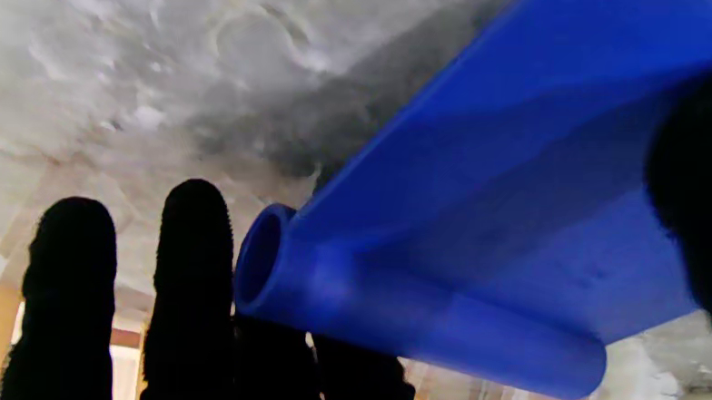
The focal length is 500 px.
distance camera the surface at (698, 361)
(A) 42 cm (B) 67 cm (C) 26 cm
C
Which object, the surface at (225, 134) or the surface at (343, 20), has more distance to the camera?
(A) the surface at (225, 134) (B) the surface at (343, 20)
A
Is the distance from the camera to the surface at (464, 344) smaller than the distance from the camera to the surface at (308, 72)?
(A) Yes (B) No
B
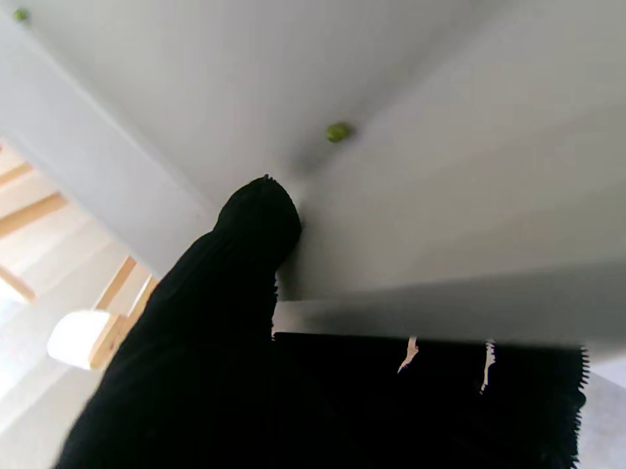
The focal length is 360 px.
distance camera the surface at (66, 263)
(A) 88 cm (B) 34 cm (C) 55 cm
B
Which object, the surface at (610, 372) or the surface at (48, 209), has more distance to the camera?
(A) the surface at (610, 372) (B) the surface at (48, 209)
B
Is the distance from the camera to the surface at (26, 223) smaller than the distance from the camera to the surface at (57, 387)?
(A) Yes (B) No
B
